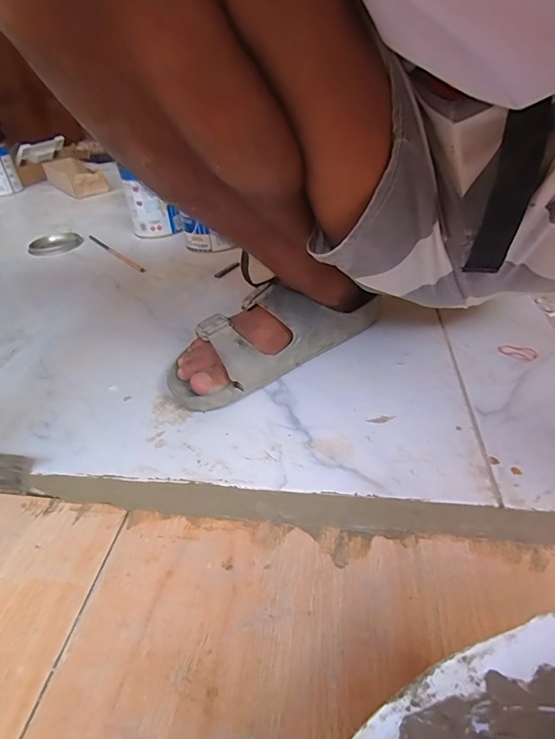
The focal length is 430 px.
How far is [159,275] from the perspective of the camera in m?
0.690

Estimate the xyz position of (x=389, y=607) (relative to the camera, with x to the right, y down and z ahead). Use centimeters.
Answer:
(7.2, 15.4, 26.8)

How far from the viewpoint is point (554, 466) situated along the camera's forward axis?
0.318m

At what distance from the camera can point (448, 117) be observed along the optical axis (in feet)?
0.953

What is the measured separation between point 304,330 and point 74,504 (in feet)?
0.857

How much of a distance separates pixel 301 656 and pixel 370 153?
1.020ft

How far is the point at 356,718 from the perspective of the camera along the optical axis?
8.63 inches

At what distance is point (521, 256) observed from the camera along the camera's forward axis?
0.344 metres

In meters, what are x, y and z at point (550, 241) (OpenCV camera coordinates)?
(0.193, -0.089, 0.320)

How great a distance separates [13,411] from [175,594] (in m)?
0.264

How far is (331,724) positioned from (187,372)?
30.2cm

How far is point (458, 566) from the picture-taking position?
0.950 ft

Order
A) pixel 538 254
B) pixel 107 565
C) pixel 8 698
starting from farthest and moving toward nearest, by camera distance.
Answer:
pixel 538 254
pixel 107 565
pixel 8 698

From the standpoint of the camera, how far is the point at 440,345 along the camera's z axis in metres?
0.467

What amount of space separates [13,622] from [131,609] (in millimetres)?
78

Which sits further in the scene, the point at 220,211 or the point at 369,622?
the point at 220,211

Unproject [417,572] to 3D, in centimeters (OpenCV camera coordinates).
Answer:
(9.6, 14.0, 28.7)

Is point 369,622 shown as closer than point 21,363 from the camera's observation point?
Yes

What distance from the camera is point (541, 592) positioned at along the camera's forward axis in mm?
270

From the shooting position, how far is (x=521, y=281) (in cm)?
37.3

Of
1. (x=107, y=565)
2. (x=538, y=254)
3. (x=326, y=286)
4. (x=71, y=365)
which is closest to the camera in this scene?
(x=107, y=565)

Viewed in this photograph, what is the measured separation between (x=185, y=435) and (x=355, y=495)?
157 mm

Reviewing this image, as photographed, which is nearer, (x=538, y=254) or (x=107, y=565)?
(x=107, y=565)
